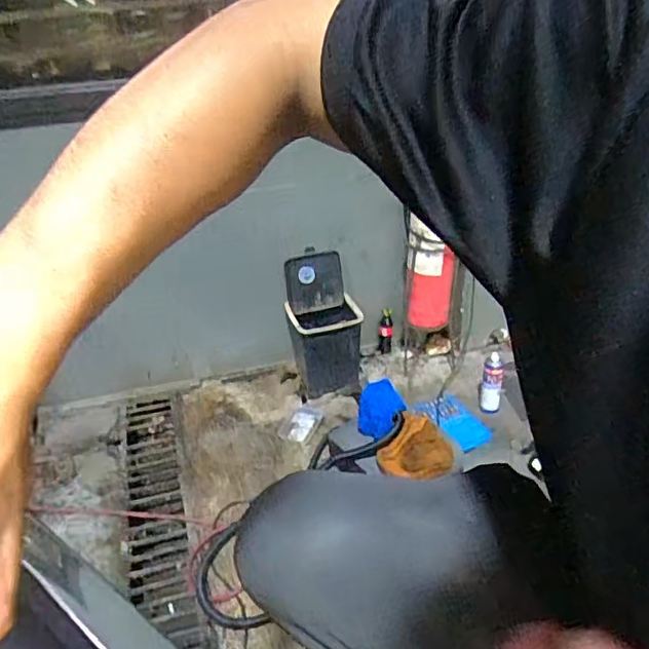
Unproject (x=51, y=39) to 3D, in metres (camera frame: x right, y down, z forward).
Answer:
(-0.736, -0.769, 1.557)

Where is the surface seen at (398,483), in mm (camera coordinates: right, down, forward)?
(58, 124, 451)

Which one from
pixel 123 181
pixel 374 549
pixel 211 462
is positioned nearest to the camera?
pixel 123 181

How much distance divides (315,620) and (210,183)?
0.986ft

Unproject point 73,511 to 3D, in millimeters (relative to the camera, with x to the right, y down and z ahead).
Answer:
(-710, 530, 1631)

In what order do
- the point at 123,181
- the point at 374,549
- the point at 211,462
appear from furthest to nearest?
1. the point at 211,462
2. the point at 374,549
3. the point at 123,181

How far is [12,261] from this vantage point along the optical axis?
0.830ft

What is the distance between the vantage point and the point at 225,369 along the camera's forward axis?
6.961ft

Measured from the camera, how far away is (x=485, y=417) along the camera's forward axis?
1848 mm

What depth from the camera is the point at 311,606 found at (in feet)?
1.33

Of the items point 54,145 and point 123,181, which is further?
point 54,145

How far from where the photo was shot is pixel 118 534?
62.67 inches

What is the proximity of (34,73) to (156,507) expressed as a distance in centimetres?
130.1

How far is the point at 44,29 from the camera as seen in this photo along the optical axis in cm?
155.6

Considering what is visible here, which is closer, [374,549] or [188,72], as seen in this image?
[188,72]

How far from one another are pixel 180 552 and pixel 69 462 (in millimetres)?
484

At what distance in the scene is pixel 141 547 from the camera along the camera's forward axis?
1.56m

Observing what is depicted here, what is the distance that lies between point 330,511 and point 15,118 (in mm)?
1478

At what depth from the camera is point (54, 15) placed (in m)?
1.64

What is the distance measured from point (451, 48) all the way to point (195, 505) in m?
1.61

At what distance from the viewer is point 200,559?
1.51 metres

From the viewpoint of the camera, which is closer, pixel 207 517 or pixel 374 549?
pixel 374 549

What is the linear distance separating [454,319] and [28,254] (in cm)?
187.9
